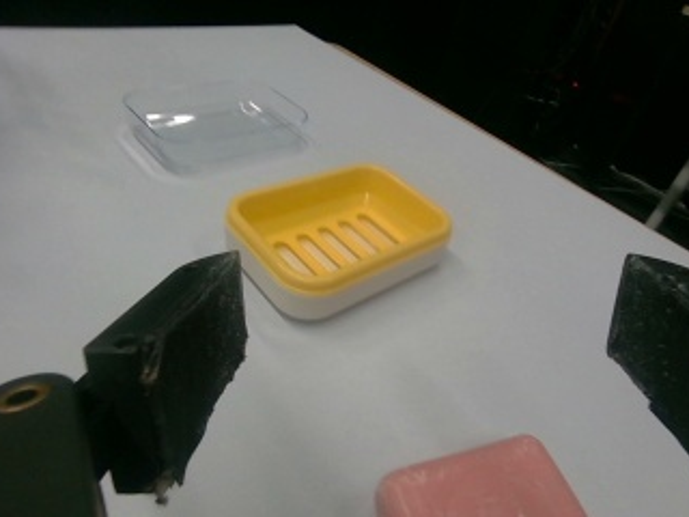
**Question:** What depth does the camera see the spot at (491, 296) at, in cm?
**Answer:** about 31.1 cm

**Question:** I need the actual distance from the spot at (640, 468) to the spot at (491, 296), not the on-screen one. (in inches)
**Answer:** about 5.0 in

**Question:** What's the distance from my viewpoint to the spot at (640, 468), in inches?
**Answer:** about 8.9 in

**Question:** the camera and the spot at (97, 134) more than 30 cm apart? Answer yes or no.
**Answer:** yes

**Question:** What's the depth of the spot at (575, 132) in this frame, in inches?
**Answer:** about 63.6 in

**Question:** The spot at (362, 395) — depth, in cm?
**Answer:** about 23.8 cm

